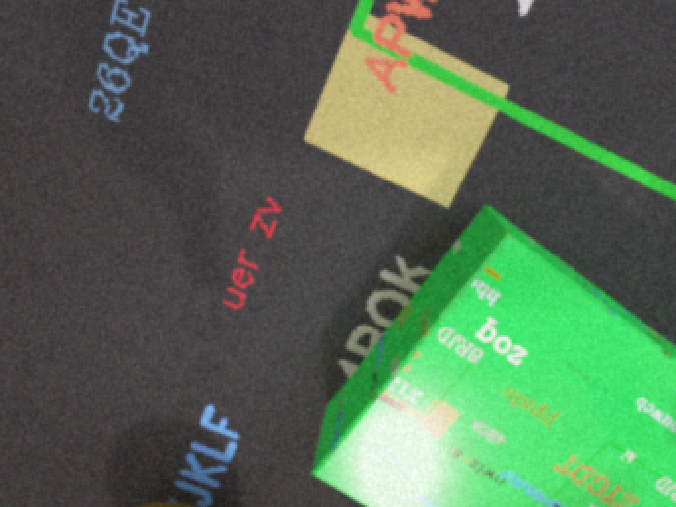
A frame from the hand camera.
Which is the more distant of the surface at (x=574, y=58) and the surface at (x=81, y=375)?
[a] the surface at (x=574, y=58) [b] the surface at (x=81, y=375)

[b]

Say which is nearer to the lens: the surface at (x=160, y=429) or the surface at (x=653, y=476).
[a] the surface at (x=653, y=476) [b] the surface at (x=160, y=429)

[a]

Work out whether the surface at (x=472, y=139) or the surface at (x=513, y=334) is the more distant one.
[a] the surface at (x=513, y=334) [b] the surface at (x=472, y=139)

[b]

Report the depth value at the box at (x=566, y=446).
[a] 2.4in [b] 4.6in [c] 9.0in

[b]

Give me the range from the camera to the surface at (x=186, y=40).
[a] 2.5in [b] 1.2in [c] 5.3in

[c]

